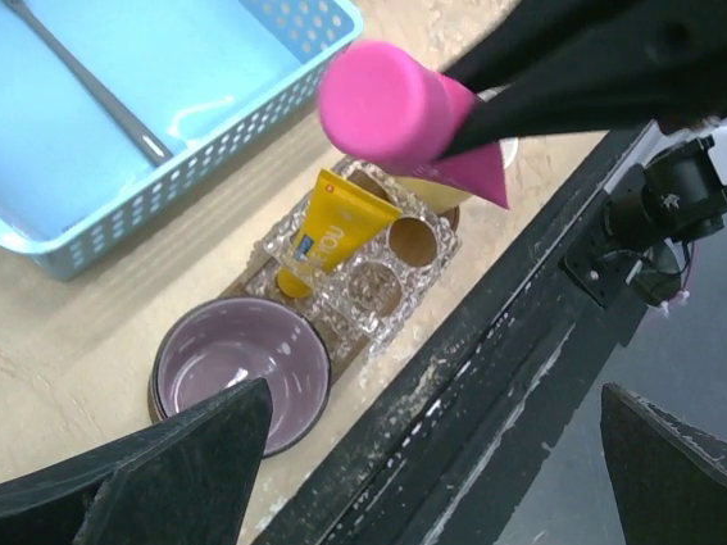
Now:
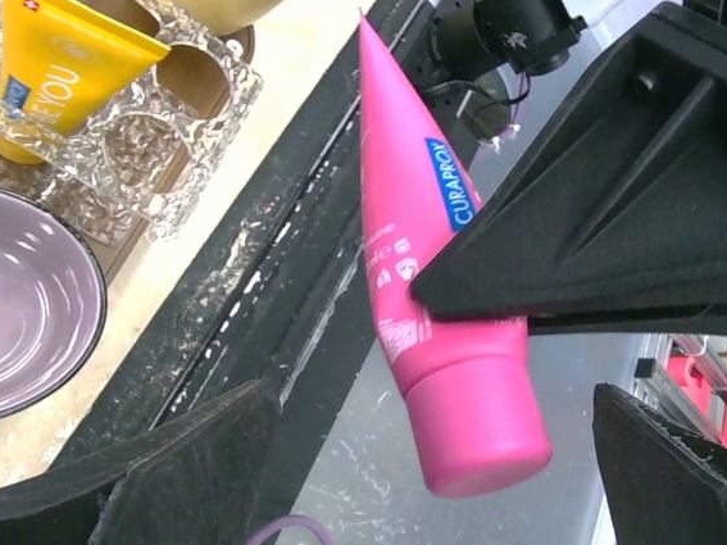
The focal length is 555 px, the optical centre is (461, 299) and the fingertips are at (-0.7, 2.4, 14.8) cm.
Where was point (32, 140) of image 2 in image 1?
[307, 275]
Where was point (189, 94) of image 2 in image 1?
[409, 253]
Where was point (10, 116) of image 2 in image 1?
[298, 259]
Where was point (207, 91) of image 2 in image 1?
[421, 252]
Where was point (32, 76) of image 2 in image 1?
[317, 233]
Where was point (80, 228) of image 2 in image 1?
[322, 338]
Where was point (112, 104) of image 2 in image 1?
[358, 254]
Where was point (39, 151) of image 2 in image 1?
[309, 283]
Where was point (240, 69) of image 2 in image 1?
[446, 234]
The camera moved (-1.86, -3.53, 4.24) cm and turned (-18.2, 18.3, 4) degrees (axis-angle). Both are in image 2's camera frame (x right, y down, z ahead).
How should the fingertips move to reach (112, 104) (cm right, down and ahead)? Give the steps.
Same point in image 1: (358, 254)
Lens distortion: too large to triangulate
Depth by eye ≈ 24.3 cm
Right of the camera ≈ -15.5 cm
Down from the camera ≈ -8.7 cm
Offset = (right, down, depth) - fingertips = (-15.5, -8.7, 24.3) - (-0.7, 2.4, 14.8) = (-14.8, -11.1, 9.5) cm
Between the fingers? no
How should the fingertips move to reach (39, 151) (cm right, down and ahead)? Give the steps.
Same point in image 1: (309, 283)
Lens distortion: small
Corrected for the turn = (309, 283) rotated by (18.2, -18.3, -4) degrees = (64, 100)
Shift in y = 100 - 151 = -51 px
Pixels from centre = 100 - 299 = -199 px
Depth = (focal length × move down - pixels from centre × move ahead) / shift = (555 × (-3.53) - (-199) × 4.24) / (-51) = (-1959.15 - (-843.76)) / (-51) = -1115.39 / (-51) = 21.9 cm
Right of the camera ≈ -16.9 cm
Down from the camera ≈ -6.0 cm
Offset = (right, down, depth) - fingertips = (-16.9, -6.0, 21.9) - (-0.7, 2.4, 14.8) = (-16.2, -8.4, 7.1) cm
Between the fingers? no
